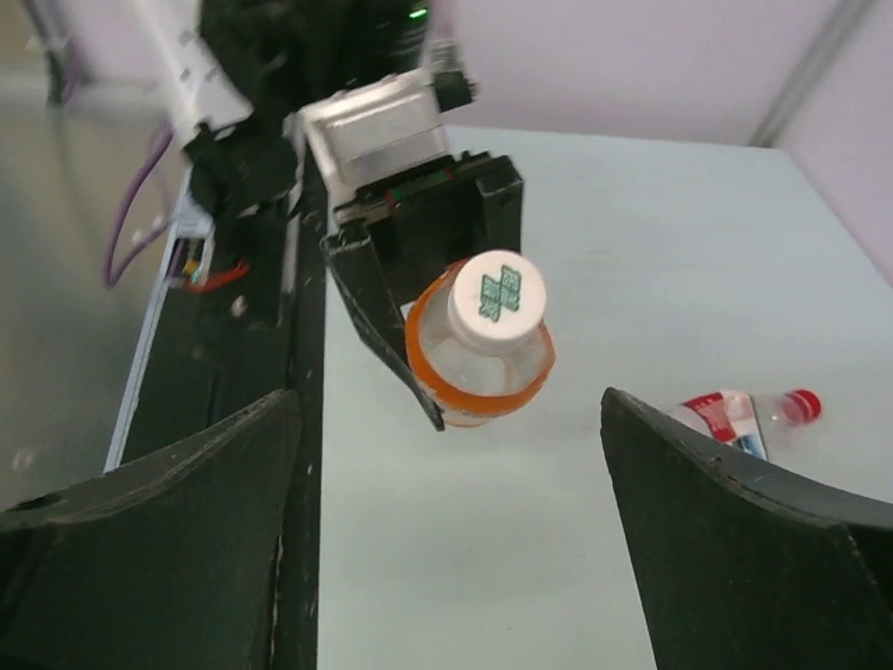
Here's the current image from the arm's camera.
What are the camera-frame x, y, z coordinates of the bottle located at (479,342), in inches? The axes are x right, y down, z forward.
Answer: [0.3, 0.1, 7.0]
